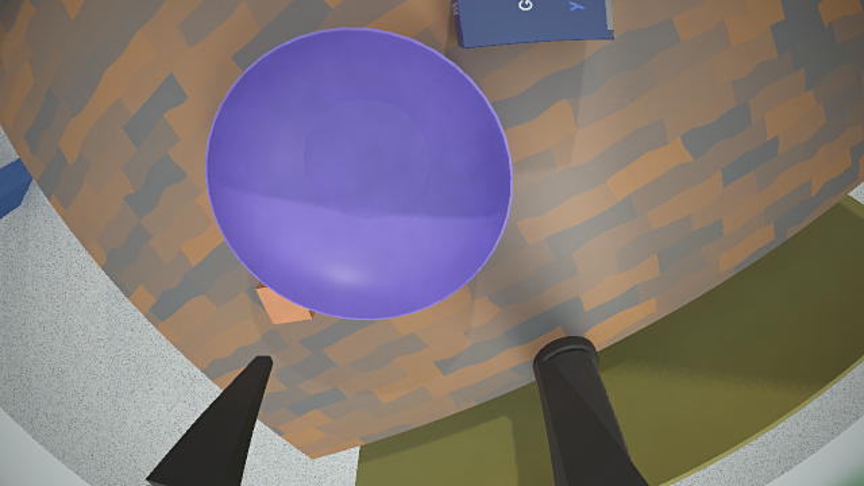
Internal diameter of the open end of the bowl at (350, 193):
9.8in
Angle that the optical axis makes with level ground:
61°
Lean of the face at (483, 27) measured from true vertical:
90°
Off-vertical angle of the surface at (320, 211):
63°
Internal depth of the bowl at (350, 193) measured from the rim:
3.2in
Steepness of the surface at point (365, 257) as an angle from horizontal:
36°
